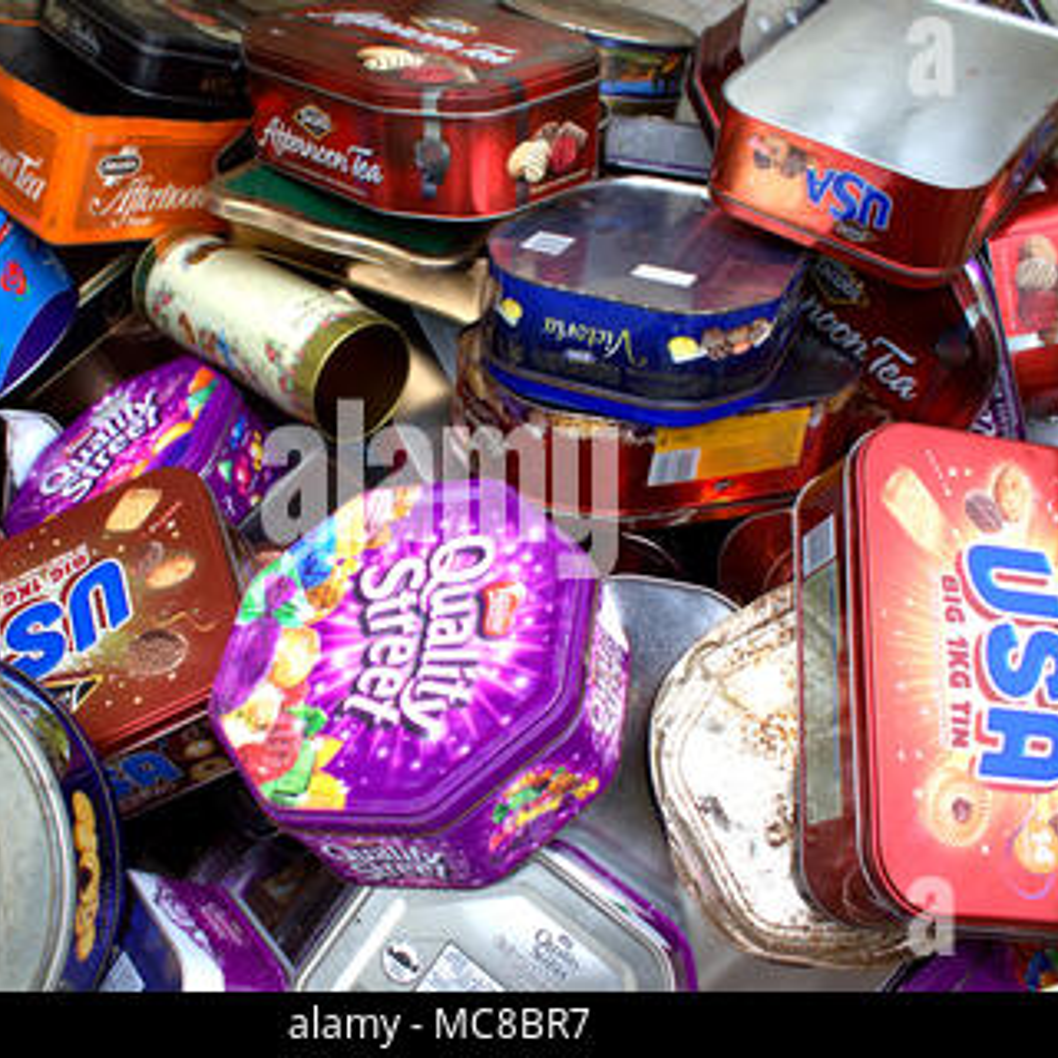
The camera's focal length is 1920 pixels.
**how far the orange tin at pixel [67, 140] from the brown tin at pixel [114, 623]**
35.4 cm

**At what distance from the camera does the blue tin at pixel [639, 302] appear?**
113.1 cm

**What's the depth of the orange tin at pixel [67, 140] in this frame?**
128.8 cm

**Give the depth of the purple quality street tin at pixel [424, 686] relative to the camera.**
103.7 cm

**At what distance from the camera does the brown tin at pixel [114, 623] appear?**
113.9 cm

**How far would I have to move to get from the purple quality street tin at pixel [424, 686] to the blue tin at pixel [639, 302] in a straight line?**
26.9 cm

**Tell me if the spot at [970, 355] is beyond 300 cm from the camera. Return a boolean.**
false

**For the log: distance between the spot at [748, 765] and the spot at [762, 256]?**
32.1 cm

